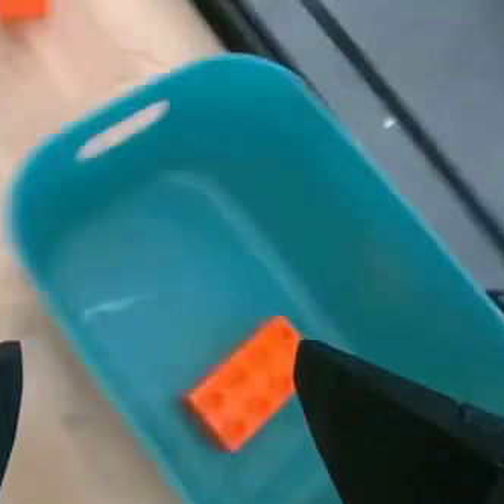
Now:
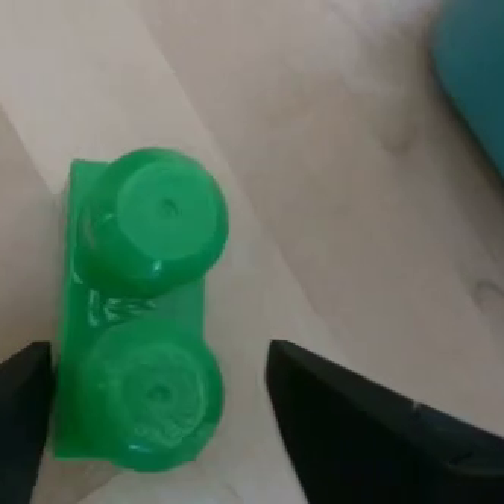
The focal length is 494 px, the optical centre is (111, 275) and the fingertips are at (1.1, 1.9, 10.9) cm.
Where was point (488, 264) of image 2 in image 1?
[77, 403]
